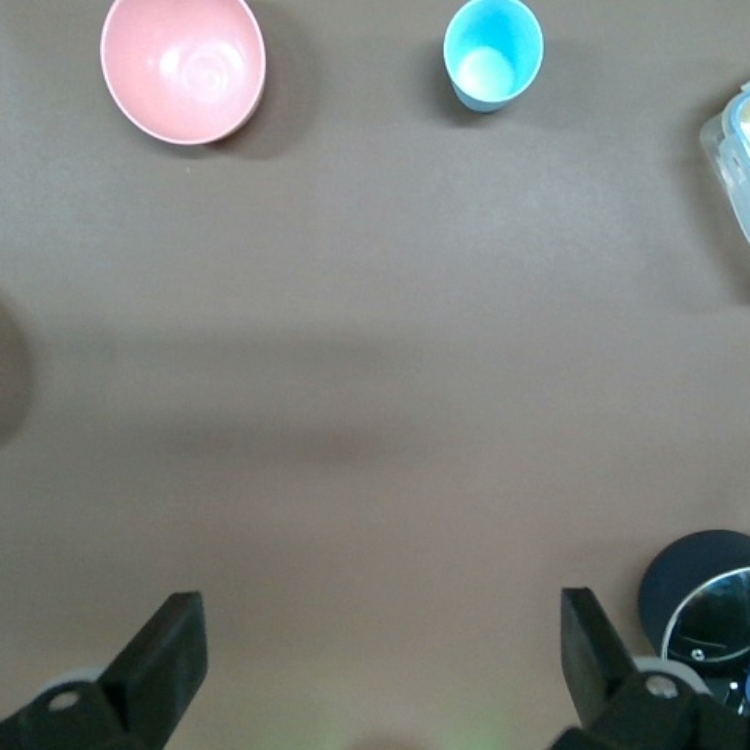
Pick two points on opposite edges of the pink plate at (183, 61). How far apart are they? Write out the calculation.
Physical span ≈ 13.7 cm
Opposite edges: (103, 72), (264, 72)
Span in pixels = 264 − 103 = 161 px
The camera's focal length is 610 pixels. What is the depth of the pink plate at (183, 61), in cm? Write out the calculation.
Distance from the camera = focal length × physical span ÷ span in pixels = 610 × 13.7 ÷ 161 = 51.9 cm
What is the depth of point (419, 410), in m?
0.600
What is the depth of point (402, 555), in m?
0.628
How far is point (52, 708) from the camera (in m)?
0.100
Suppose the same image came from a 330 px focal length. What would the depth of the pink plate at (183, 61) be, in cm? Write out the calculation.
Distance from the camera = focal length × physical span ÷ span in pixels = 330 × 13.7 ÷ 161 = 28.1 cm
